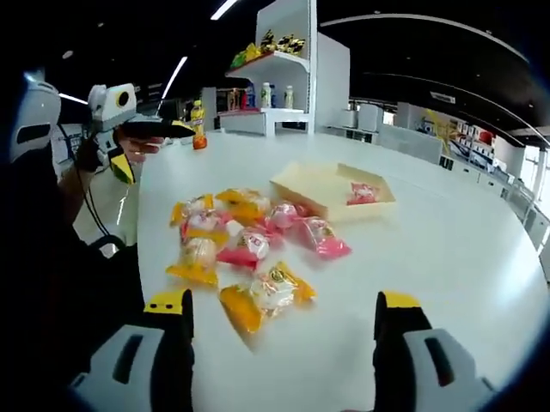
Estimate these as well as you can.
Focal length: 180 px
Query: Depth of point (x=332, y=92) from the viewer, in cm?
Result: 260 cm.
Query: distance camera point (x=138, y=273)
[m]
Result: 0.14 m.
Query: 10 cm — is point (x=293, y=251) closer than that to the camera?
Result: No.
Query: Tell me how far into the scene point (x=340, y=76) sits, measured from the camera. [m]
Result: 2.60 m.
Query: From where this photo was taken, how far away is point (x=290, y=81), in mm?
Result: 1044 mm.
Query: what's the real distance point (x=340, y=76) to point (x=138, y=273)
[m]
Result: 3.72 m.
